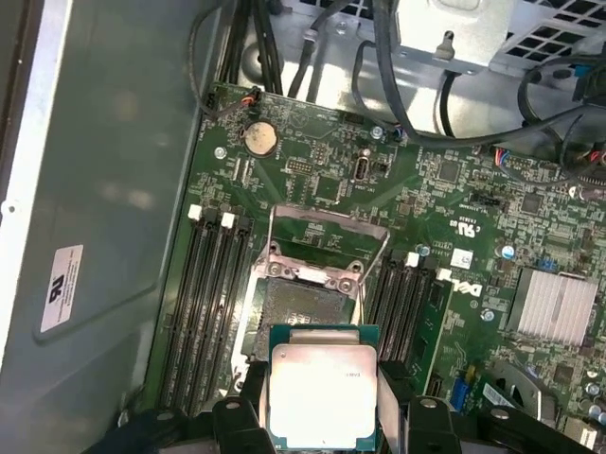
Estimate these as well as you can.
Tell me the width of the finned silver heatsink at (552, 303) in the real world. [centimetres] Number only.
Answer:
4.8
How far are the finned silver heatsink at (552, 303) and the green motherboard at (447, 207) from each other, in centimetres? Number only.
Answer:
9.0
